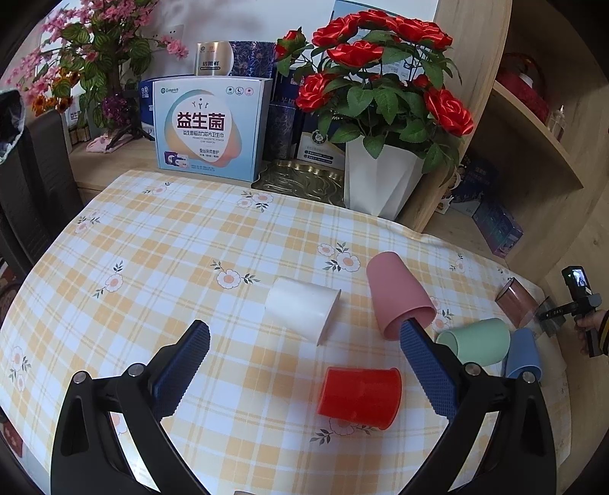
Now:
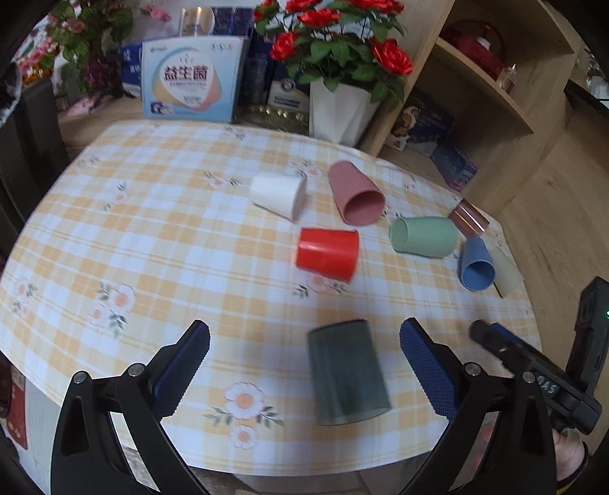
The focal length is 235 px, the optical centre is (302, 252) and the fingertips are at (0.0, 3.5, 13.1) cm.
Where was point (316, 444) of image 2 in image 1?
out of view
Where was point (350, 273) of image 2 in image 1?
[387, 422]
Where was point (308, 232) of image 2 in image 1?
[339, 380]
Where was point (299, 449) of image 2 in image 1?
out of view
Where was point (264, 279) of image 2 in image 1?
[278, 424]
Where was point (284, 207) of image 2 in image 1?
[310, 332]
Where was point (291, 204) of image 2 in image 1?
[320, 329]
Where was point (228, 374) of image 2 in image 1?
out of view
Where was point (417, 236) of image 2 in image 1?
[467, 348]
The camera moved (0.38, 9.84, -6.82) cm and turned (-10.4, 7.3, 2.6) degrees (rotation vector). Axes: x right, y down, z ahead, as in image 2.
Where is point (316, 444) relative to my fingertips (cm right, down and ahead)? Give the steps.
Match in image 1: out of view, so can't triangulate
Depth ~ 17.6 cm
Right of the camera ~ 1.4 cm
Down from the camera ~ 19.2 cm
From the fingertips = (right, down, depth) - fingertips = (1.4, 19.2, 17.6) - (0.0, 3.5, 13.1) = (1.4, 15.7, 4.5) cm
Between the fingers? no
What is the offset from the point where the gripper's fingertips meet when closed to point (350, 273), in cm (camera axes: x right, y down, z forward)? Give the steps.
Match in image 1: (387, 422)
Lens distortion: too large to triangulate
Depth ~ 26.0 cm
Right of the camera = (x - centre x) * depth / focal length = (350 - 302) * 26.0 / 235 = 5.3 cm
Down from the camera = (y - centre y) * depth / focal length = (273 - 252) * 26.0 / 235 = 2.3 cm
From the fingertips = (right, down, depth) - fingertips = (5.3, 2.3, 26.0) - (0.0, 3.5, 13.1) = (5.3, -1.2, 12.9) cm
Between the fingers? no
